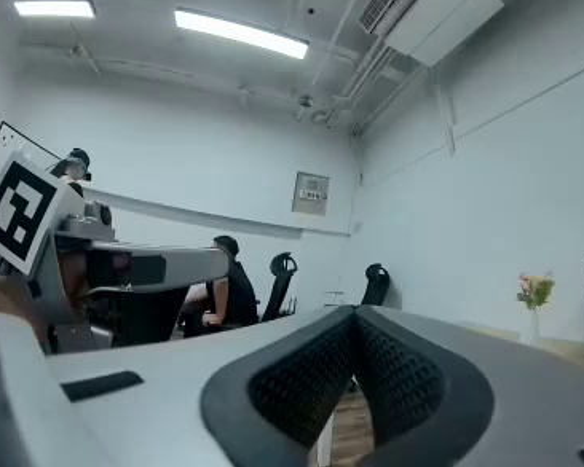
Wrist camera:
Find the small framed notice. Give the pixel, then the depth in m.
(313,193), 3.18 m
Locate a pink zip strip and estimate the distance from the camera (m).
Not in this picture
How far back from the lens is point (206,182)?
2.97 m
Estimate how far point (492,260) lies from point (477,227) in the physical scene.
0.25 m
